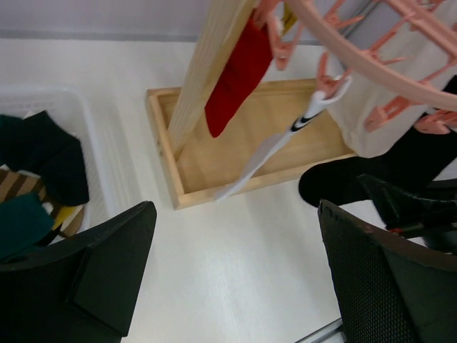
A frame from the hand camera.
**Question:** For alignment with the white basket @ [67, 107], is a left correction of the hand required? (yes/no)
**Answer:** Yes.

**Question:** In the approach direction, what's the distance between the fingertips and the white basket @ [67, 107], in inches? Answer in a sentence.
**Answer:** To be level with the white basket @ [67, 107], the gripper must still advance 11.1 in.

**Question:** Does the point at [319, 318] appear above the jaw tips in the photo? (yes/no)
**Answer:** No.

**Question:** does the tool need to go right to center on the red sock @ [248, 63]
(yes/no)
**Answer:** Yes.

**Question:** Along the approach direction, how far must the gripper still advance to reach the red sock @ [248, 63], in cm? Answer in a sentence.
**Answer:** The forward distance from the fingertips along the tool axis to the red sock @ [248, 63] is 21.6 cm.

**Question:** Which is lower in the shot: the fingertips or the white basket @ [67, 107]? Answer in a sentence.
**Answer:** In the shot, the fingertips appear lower than the white basket @ [67, 107].

